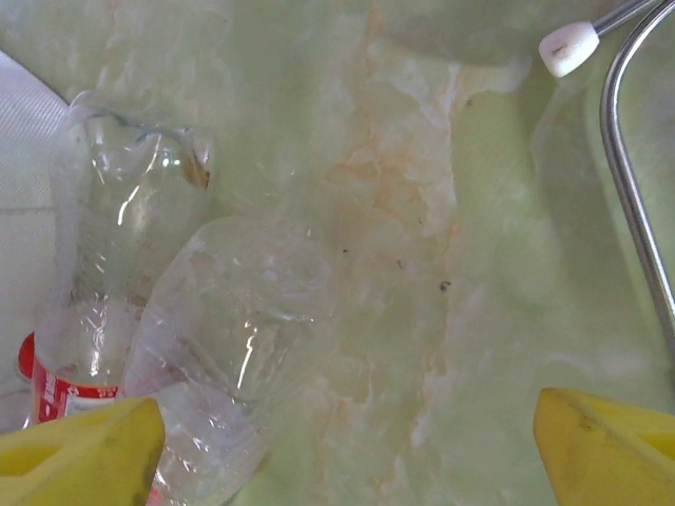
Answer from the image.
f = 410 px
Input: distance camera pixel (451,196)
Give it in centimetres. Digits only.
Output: 14
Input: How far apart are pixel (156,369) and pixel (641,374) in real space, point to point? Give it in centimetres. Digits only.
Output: 16
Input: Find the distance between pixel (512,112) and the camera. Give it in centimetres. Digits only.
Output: 13
